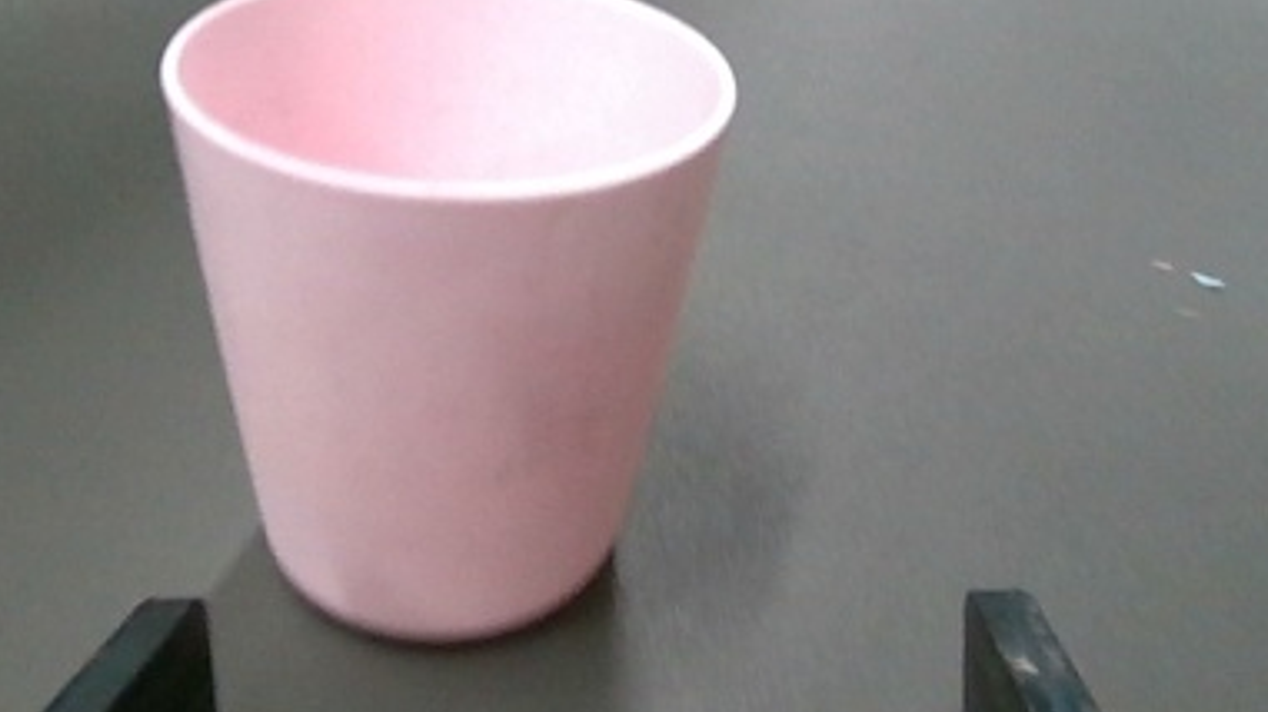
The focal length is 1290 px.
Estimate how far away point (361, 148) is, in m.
0.20
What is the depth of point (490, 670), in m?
0.19
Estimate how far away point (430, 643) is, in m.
0.19
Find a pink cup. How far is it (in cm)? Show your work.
Location: (500, 370)
Opposite edges: (198, 237), (666, 355)
Span in pixels = sqrt((666 - 198)**2 + (355 - 237)**2) = 483 px
Actual span ~ 6.3 cm
Depth = focal length * actual span / span in pixels = 1290 * 6.3 / 483 = 16.8 cm
